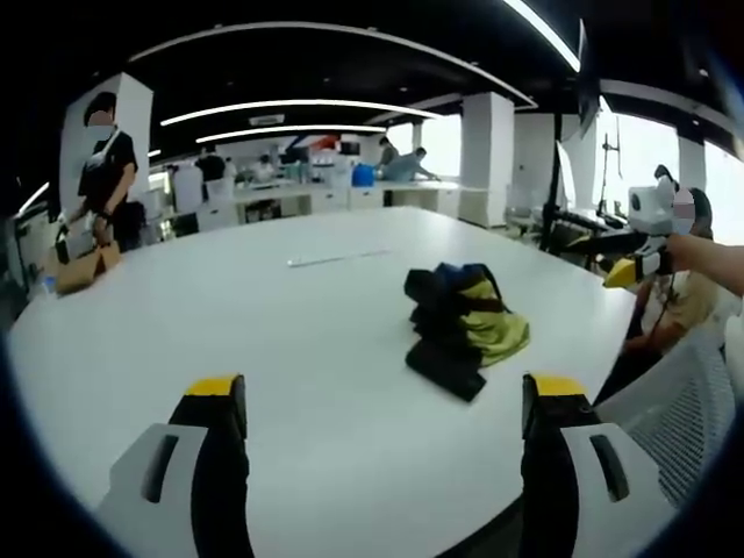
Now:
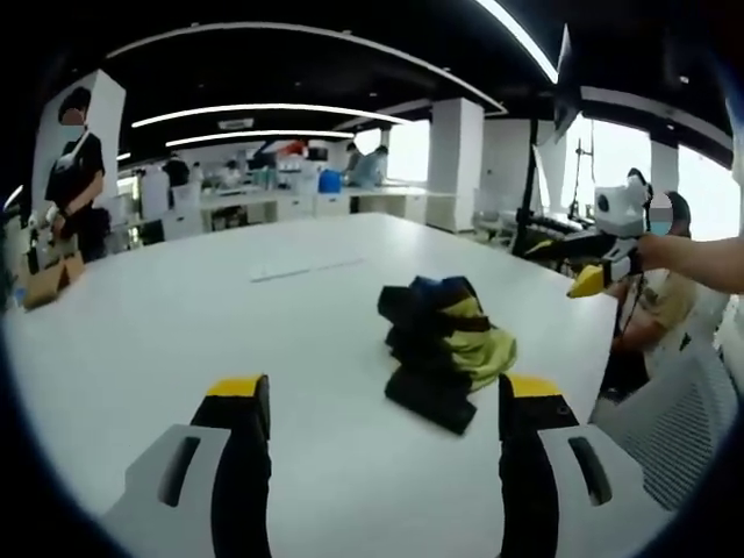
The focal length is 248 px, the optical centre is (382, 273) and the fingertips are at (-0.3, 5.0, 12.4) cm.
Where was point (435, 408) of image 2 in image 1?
[448, 377]
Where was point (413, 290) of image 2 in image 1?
[437, 274]
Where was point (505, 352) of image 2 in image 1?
[517, 334]
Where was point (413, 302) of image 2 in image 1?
[438, 285]
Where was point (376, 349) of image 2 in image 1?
[400, 326]
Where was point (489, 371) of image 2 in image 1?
[501, 349]
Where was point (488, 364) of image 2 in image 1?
[501, 343]
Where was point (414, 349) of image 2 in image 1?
[435, 327]
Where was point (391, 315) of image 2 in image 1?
[416, 296]
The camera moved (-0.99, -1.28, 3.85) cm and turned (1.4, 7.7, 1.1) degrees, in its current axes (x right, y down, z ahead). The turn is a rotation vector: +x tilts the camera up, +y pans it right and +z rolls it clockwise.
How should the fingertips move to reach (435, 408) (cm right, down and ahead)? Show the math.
In image 1: (448, 377)
Lens distortion: too large to triangulate
Estimated depth ≈ 20.8 cm
Right of the camera ≈ 5.0 cm
Down from the camera ≈ 13.0 cm
Offset = (right, down, depth) - fingertips = (5.0, 13.0, 20.8) - (-0.3, 5.0, 12.4) = (5.3, 8.0, 8.4) cm
Between the fingers? no
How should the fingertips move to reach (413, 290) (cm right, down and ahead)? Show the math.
In image 1: (437, 274)
Lens distortion: too large to triangulate
Estimated depth ≈ 30.4 cm
Right of the camera = (x - centre x) × depth / focal length = (413 - 382) × 30.4 / 248 = 3.8 cm
Down from the camera = (y - centre y) × depth / focal length = (290 - 273) × 30.4 / 248 = 2.1 cm
Offset = (right, down, depth) - fingertips = (3.8, 2.1, 30.4) - (-0.3, 5.0, 12.4) = (4.1, -2.9, 18.0) cm
Between the fingers? no
